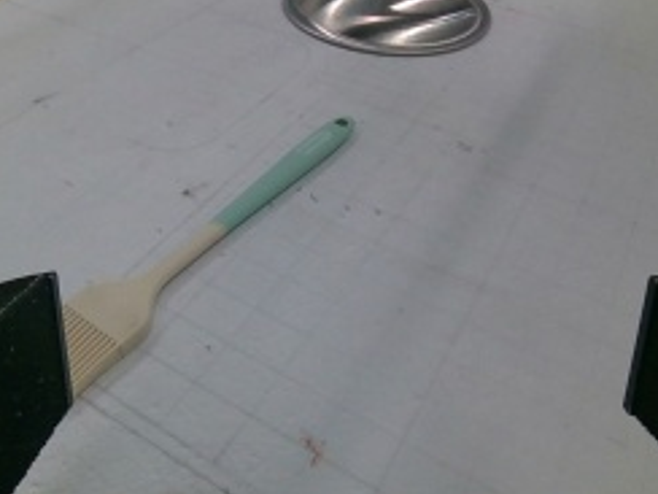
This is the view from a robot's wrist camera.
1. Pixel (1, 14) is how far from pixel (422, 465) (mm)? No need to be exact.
~394 mm
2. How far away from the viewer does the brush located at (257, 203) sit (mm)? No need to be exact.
Somewhere near 266 mm.
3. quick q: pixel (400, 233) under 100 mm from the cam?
no
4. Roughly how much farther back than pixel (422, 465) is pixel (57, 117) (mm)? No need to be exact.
118 mm, approximately.
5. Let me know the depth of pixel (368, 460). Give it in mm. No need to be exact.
189 mm from the camera.
